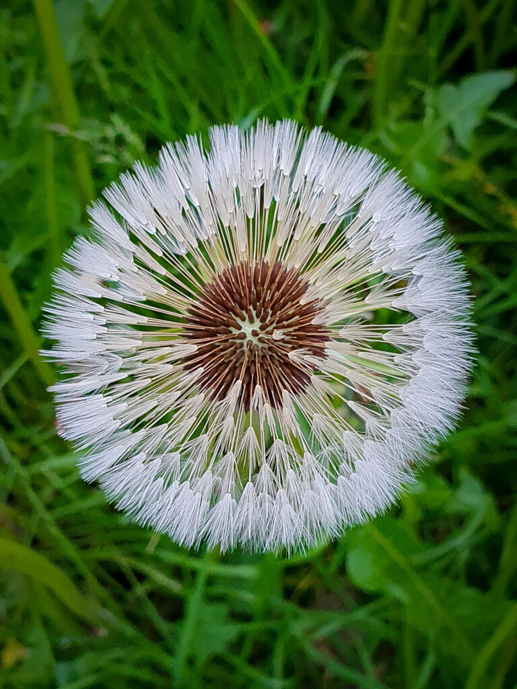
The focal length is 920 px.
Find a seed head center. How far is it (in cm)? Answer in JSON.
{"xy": [254, 332], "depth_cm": 9.3}
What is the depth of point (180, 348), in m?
0.093
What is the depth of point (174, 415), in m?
0.092
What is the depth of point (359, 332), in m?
0.092
